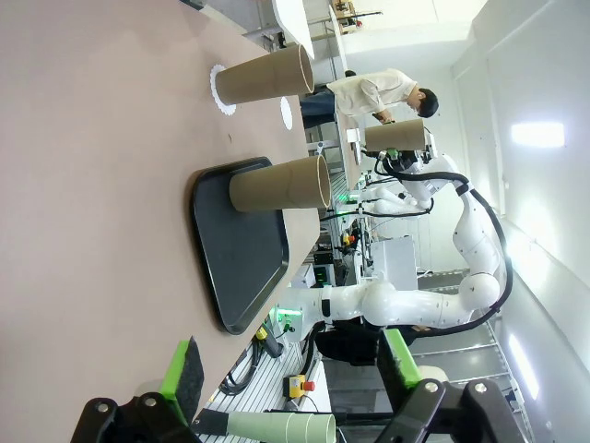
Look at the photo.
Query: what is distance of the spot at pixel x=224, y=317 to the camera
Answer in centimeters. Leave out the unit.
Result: 49.1
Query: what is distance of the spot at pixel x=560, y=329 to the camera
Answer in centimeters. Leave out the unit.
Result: 237.4
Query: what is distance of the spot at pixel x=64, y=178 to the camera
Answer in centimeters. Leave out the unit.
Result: 25.0
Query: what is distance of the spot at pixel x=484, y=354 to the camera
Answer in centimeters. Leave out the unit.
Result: 350.2
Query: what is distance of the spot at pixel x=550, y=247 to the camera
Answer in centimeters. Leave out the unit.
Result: 262.1
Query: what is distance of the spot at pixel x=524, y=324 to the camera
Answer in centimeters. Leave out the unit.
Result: 317.8
